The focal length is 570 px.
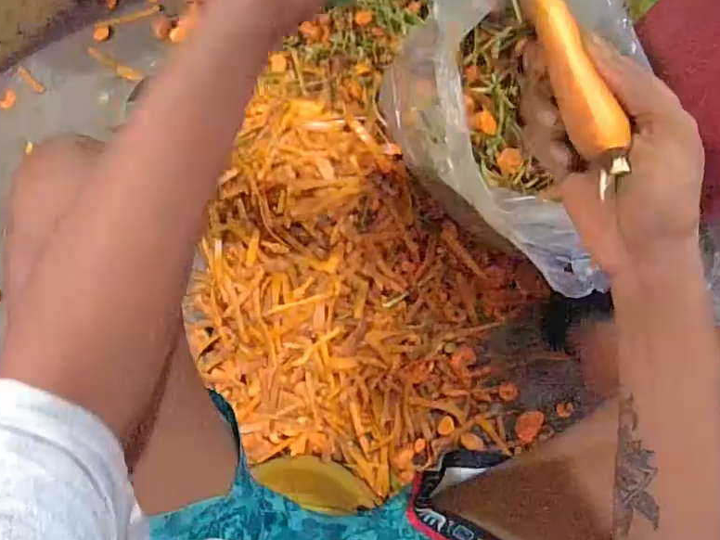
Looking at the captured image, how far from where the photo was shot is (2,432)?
0.721ft

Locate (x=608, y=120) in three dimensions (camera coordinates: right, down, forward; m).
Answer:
(0.116, -0.074, 0.245)

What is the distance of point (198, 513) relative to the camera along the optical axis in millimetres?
380

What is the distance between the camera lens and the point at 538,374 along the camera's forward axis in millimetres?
878

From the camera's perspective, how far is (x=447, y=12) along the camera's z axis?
557 millimetres

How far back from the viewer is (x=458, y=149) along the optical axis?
56.0 cm

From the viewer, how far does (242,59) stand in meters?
0.250

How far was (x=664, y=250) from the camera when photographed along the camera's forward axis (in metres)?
0.250

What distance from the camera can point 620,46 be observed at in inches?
20.40

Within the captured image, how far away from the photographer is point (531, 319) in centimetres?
87.6
